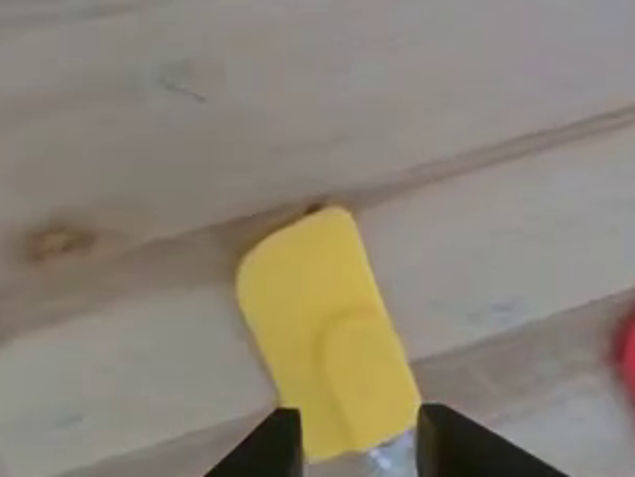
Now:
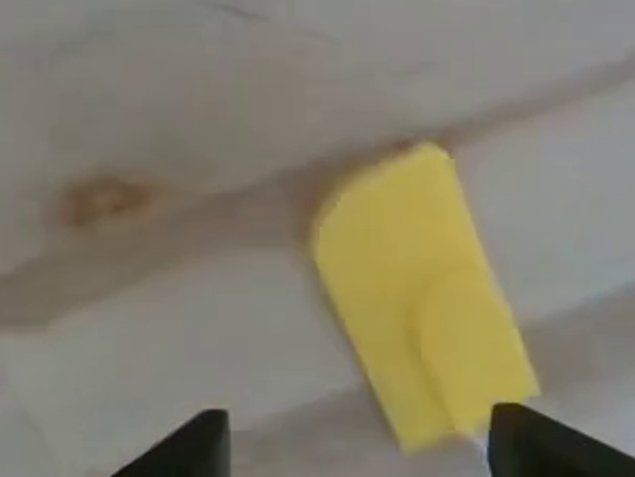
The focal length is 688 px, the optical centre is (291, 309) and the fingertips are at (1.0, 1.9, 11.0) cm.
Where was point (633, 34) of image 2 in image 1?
[513, 121]
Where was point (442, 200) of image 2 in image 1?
[347, 254]
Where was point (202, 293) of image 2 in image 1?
[139, 324]
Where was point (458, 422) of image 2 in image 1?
[357, 441]
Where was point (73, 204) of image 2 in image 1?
[29, 243]
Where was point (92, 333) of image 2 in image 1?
[41, 355]
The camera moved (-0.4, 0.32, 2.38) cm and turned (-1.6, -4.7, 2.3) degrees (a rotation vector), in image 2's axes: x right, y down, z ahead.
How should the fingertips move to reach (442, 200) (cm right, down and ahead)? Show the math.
Same point in image 1: (347, 254)
Lens distortion: small
Without the rotation = (347, 254) rotated by (1.6, 4.7, -2.3) degrees = (402, 231)
Shift in x = 402 - 442 = -40 px
Pixels from centre = 402 - 291 = 111 px
Depth = (focal length * move right - pixels from centre * move ahead) / shift = (688 * (-0.4) - 111 * 2.38) / (-40) = (-275.2 - 264.18) / (-40) = -539.38 / (-40) = 13.5 cm
Right of the camera = (x - centre x) * depth / focal length = (442 - 291) * 13.5 / 688 = 3.0 cm
Down from the camera = (y - centre y) * depth / focal length = (200 - 309) * 13.5 / 688 = -2.1 cm
From the fingertips = (right, down, depth) - fingertips = (3.0, -2.1, 13.5) - (1.0, 1.9, 11.0) = (2.0, -4.0, 2.5) cm
If I closed now, would that point be between the fingertips? no
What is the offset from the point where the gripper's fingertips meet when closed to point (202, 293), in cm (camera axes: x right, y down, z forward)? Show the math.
Same point in image 1: (139, 324)
Lens distortion: small
Without the rotation = (139, 324) rotated by (1.6, 4.7, -2.3) degrees = (198, 310)
Shift in y = 310 - 293 = 17 px
Pixels from centre = 310 - 309 = 1 px
Depth = (focal length * move down - pixels from centre * move ahead) / shift = (688 * 0.32 - 1 * 2.38) / 17 = (220.16 - 2.38) / 17 = 217.78 / 17 = 12.8 cm
Right of the camera = (x - centre x) * depth / focal length = (202 - 291) * 12.8 / 688 = -1.7 cm
Down from the camera = (y - centre y) * depth / focal length = (293 - 309) * 12.8 / 688 = -0.3 cm
From the fingertips = (right, down, depth) - fingertips = (-1.7, -0.3, 12.8) - (1.0, 1.9, 11.0) = (-2.7, -2.2, 1.8) cm
If I closed now, would that point be between the fingertips? no
